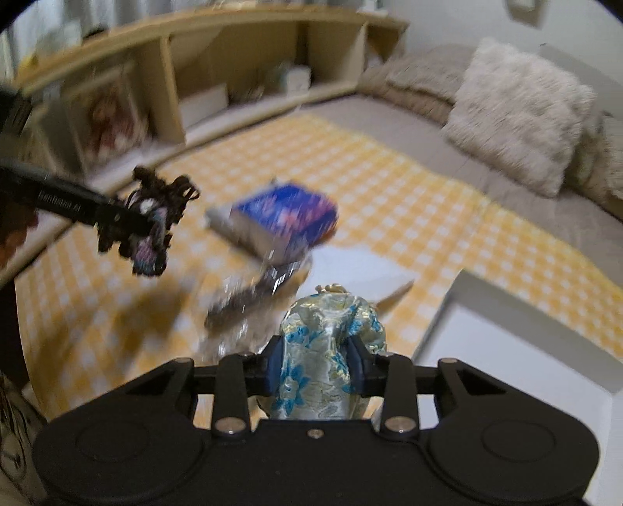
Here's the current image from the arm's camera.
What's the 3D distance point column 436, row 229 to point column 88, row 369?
approximately 504 millimetres
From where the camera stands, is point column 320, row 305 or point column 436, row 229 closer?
point column 320, row 305
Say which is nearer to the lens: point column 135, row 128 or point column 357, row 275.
point column 357, row 275
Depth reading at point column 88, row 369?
approximately 227 millimetres
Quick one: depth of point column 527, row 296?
approximately 331 millimetres
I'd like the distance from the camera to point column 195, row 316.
approximately 292 millimetres
